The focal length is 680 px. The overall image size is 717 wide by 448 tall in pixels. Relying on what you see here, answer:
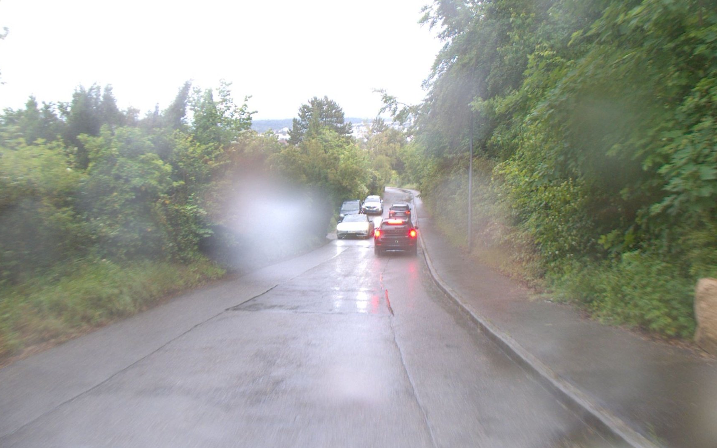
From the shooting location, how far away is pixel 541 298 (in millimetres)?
11265

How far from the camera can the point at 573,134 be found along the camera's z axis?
9.94 metres

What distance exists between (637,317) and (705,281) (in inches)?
61.6

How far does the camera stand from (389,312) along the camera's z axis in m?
10.9

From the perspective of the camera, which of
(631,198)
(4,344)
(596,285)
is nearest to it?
(4,344)

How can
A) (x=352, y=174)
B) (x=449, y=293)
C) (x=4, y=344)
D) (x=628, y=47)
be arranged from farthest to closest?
1. (x=352, y=174)
2. (x=449, y=293)
3. (x=628, y=47)
4. (x=4, y=344)

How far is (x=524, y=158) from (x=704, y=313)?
27.4ft

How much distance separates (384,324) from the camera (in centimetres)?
967

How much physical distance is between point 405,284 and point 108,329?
8.07m

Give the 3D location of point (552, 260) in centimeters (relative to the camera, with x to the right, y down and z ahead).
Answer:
(366, 66, 1281)

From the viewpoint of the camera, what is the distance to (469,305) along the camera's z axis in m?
11.2

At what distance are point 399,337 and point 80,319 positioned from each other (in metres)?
4.09

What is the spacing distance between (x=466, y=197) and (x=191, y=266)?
17.7 meters

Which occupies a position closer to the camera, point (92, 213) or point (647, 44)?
point (647, 44)

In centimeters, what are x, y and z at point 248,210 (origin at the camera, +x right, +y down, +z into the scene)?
(-296, -34, 1822)

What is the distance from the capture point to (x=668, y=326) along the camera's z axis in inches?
307

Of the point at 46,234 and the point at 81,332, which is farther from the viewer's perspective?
the point at 46,234

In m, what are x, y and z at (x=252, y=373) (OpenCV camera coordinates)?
(-1.02, 1.37, 6.51)

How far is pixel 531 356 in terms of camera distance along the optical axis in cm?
728

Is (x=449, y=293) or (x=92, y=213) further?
(x=449, y=293)

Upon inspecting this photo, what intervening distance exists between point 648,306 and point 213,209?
35.7ft

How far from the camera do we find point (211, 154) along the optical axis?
1720 cm

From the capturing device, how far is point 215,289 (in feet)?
43.5
